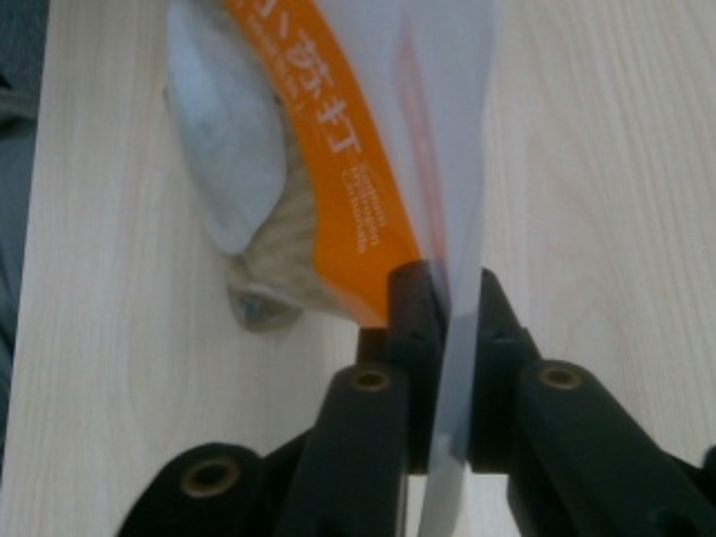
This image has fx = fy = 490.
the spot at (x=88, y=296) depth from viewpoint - 224 millimetres
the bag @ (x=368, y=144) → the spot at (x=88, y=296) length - 183 millimetres
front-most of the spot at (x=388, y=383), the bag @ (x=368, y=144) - The spot at (x=388, y=383)
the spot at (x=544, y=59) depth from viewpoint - 249 millimetres
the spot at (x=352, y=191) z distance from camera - 94 millimetres
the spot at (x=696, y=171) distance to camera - 233 millimetres
